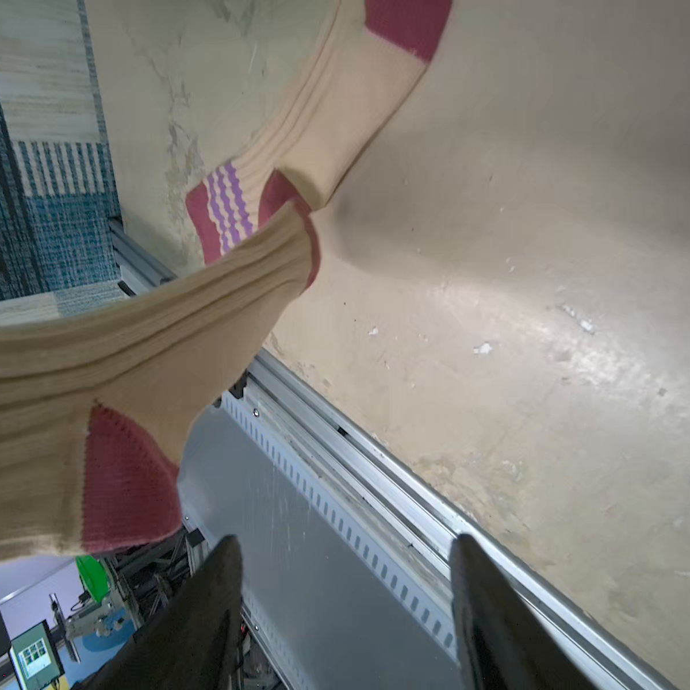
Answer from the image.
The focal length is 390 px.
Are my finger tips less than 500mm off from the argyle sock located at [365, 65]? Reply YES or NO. YES
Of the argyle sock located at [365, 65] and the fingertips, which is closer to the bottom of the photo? the fingertips
